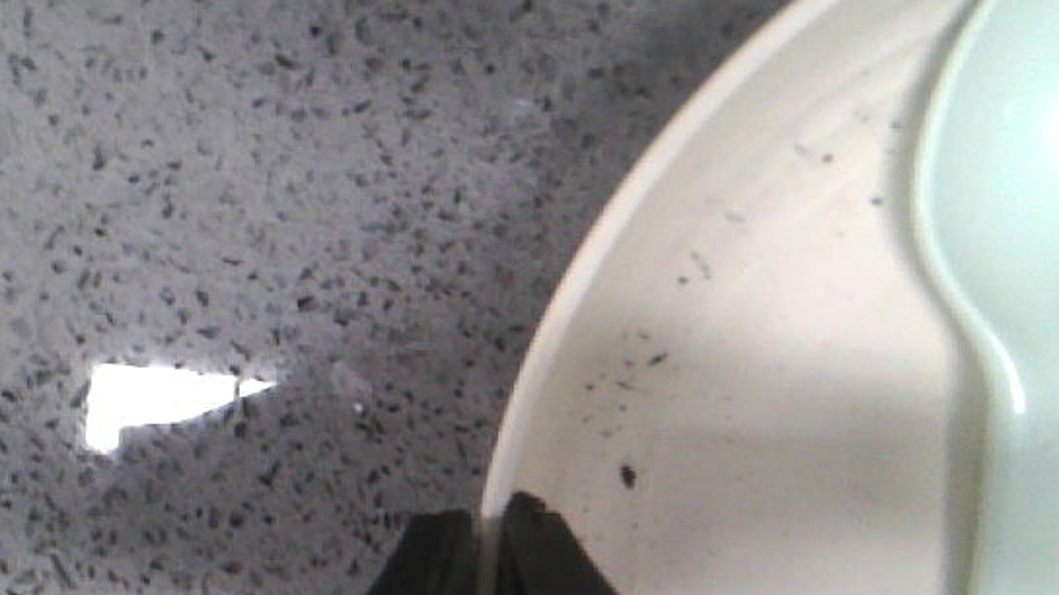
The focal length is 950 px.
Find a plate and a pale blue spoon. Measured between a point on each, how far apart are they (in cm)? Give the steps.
Plate: at (748, 401), depth ≈ 14.5 cm
Pale blue spoon: at (1013, 142), depth ≈ 13.6 cm
Offset in the image plane ≈ 5.1 cm
Depth offset = 14.5 - 13.6 = 0.9 cm
Distance = sqrt(offset in the image plane^2 + depth offset^2) = sqrt(5.1^2 + 0.9^2) = 5.2 cm
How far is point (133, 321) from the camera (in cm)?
14.1
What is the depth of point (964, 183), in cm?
13.8
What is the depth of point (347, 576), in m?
0.149
